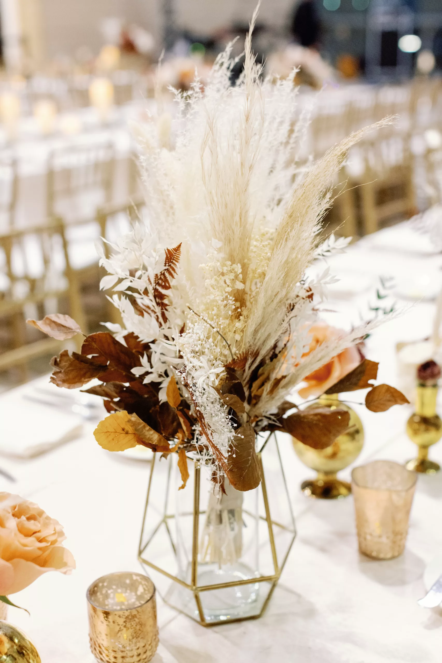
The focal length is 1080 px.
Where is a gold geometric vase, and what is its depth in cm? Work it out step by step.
Pixel: (217, 539)
Edge pixels: (193, 618), (259, 436)
Apparent span = sqrt((259 - 193)**2 + (618 - 436)**2) = 194 px
True span ~ 20.3 cm
Depth = focal length * true span / apparent span = 1080 * 20.3 / 194 = 113.0 cm
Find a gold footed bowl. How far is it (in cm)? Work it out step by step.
Pixel: (331, 455)
Edge pixels: (320, 498), (343, 403)
Apparent span = sqrt((343 - 320)**2 + (498 - 403)**2) = 98 px
True span ~ 11.9 cm
Depth = focal length * true span / apparent span = 1080 * 11.9 / 98 = 131.1 cm
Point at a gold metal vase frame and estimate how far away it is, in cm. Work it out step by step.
Pixel: (195, 532)
Edge pixels: (157, 586), (288, 500)
Apparent span = sqrt((288 - 157)**2 + (586 - 500)**2) = 157 px
True span ~ 16.1 cm
Depth = focal length * true span / apparent span = 1080 * 16.1 / 157 = 110.8 cm
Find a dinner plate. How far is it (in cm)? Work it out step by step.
Pixel: (402, 240)
Edge pixels: (367, 236), (433, 244)
Apparent span = sqrt((433 - 367)**2 + (244 - 236)**2) = 66 px
True span ~ 15.3 cm
Depth = focal length * true span / apparent span = 1080 * 15.3 / 66 = 250.4 cm
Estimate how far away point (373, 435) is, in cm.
147.1
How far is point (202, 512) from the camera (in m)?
1.089
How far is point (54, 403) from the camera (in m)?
1.558
